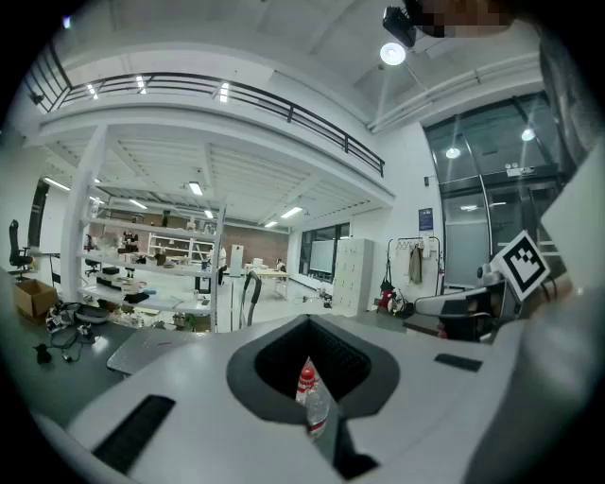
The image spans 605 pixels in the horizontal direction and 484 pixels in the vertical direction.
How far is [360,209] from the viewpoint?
3766 mm

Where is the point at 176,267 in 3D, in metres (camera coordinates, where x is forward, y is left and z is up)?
(1.278, 1.444, -0.272)

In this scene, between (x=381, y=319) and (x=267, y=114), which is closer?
(x=267, y=114)

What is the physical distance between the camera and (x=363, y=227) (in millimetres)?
3748

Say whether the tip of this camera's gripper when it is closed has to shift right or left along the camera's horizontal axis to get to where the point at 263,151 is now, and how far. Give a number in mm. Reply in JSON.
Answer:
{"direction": "left", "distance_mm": 566}

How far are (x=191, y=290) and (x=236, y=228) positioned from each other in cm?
302.5

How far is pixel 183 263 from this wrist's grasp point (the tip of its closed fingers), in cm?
198.7

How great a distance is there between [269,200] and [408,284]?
400.0cm

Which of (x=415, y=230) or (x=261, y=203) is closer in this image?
(x=415, y=230)

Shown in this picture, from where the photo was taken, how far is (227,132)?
134.5 centimetres

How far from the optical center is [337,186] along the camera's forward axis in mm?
3014

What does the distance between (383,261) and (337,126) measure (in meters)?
3.277

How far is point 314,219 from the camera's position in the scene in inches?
220.16

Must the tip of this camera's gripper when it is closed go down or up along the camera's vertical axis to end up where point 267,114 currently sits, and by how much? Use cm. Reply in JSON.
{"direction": "up", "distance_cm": 176.9}

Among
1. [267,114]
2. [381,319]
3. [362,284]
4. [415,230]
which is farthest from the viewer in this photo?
[362,284]

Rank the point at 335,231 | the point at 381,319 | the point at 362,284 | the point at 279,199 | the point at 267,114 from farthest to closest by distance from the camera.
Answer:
the point at 335,231, the point at 279,199, the point at 362,284, the point at 381,319, the point at 267,114

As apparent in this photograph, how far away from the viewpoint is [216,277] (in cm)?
140.7

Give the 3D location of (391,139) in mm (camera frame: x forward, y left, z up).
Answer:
(2999, -2348, 2826)

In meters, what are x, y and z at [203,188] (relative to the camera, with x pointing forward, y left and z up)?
(3.201, 2.685, 1.472)

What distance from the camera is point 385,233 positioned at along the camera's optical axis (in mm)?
3156

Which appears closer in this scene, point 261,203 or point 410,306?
point 410,306

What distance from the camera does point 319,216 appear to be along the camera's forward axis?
5.419 meters

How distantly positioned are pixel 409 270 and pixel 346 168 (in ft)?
6.860

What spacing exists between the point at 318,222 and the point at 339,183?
119.70 inches

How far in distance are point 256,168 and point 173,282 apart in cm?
422.8

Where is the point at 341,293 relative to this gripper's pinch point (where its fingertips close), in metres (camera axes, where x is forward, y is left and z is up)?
(3.402, -0.943, -1.229)

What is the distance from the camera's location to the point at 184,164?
7.137 feet
